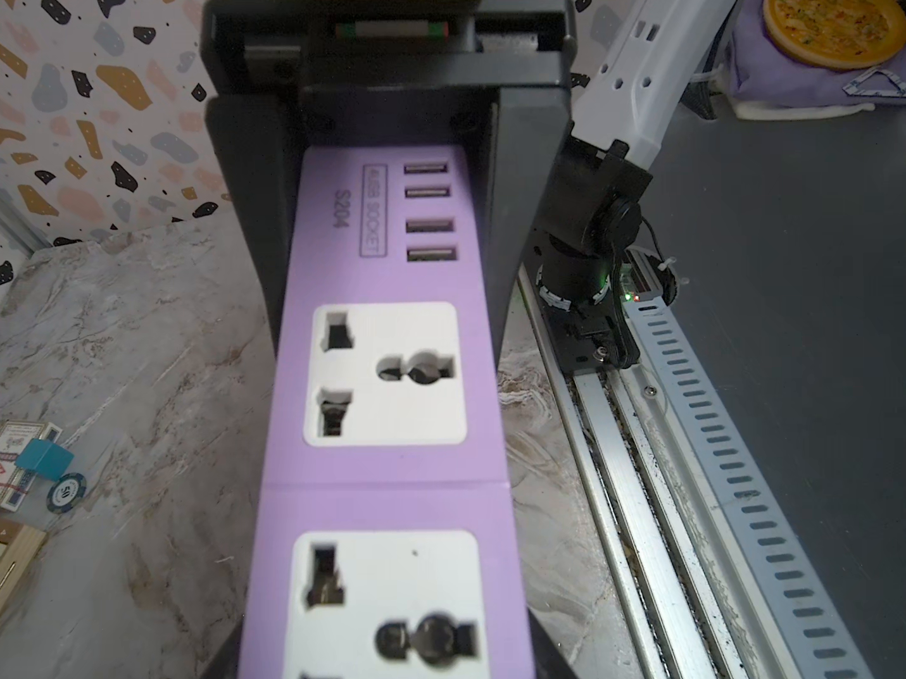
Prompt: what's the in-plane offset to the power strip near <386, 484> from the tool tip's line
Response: Correction is 0.001 meters to the left and 0.040 meters up.

